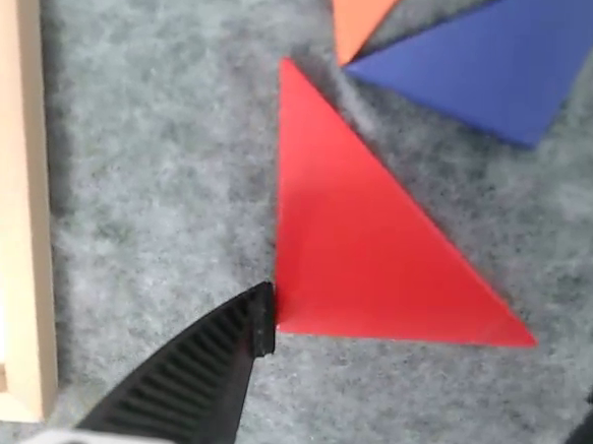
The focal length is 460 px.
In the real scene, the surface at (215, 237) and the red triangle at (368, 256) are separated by 4.2 centimeters, point to point.
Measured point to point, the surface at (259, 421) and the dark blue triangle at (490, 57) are 11.8 centimeters apart.
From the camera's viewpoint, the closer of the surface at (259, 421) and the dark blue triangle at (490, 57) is the dark blue triangle at (490, 57).
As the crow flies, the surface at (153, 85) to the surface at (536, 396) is 13.6 centimeters.
